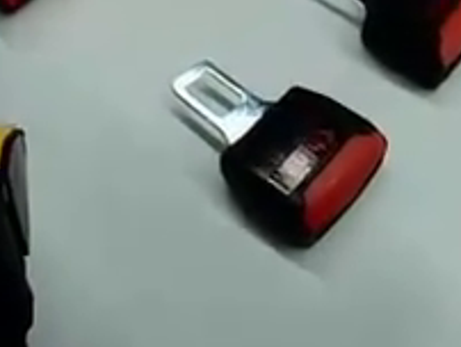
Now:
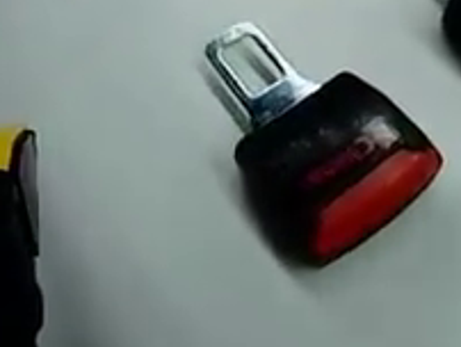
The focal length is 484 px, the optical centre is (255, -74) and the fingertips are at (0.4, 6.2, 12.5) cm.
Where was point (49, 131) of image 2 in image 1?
[37, 142]
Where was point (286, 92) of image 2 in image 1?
[249, 110]
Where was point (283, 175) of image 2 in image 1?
[262, 174]
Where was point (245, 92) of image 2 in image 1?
[212, 117]
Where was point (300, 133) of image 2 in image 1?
[270, 139]
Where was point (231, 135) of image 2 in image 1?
[206, 152]
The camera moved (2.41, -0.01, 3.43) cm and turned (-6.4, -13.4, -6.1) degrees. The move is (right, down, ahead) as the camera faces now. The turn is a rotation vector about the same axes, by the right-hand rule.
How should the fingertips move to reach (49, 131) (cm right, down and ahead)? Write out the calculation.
Match in image 1: (37, 142)
Lens distortion: too large to triangulate
Depth ≈ 16.4 cm
Right of the camera ≈ -8.1 cm
Down from the camera ≈ 8.0 cm
From the fingertips = (right, down, depth) − fingertips = (-8.1, 8.0, 16.4) − (0.4, 6.2, 12.5) = (-8.5, 1.8, 3.9) cm
Between the fingers? no
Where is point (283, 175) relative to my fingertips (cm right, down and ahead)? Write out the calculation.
Match in image 1: (262, 174)
Lens distortion: large, but it has little effect on this depth
With the camera's turn undone = (262, 174) rotated by (6.4, 13.4, 6.1) degrees = (351, 119)
Shift in x = 351 − 283 = 68 px
Pixels from centre = 351 − 255 = 96 px
Depth = (focal length × move right − pixels from centre × move ahead) ÷ shift = (484 × 2.41 − 96 × 3.43) ÷ 68 = (1166.44 − 329.28) ÷ 68 = 837.16 ÷ 68 = 12.3 cm
Right of the camera ≈ 0.8 cm
Down from the camera ≈ 7.0 cm
From the fingertips = (right, down, depth) − fingertips = (0.8, 7.0, 12.3) − (0.4, 6.2, 12.5) = (0.4, 0.8, -0.2) cm
Between the fingers? yes
